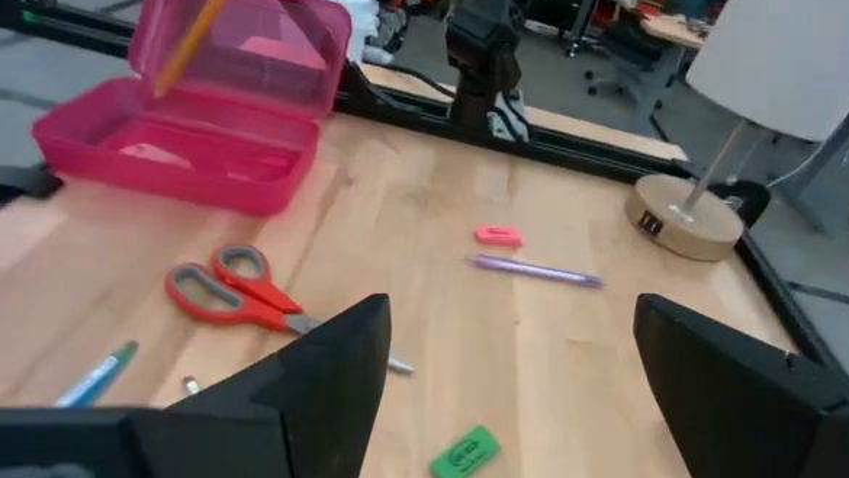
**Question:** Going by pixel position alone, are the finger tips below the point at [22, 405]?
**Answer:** no

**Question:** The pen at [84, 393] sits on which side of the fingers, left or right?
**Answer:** left

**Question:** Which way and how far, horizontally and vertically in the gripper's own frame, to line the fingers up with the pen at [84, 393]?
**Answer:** left by 0.233 metres, then down by 0.128 metres

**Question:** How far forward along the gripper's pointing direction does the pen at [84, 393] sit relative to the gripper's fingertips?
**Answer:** 0.124 metres

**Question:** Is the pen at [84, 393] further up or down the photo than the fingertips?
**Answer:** down

